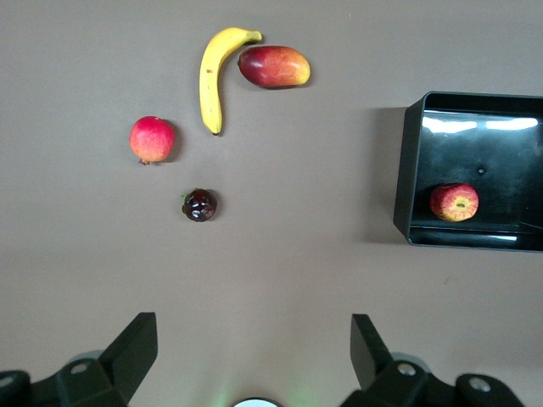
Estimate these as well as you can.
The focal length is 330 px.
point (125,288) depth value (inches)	27
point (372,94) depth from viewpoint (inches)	23
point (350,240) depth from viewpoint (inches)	25
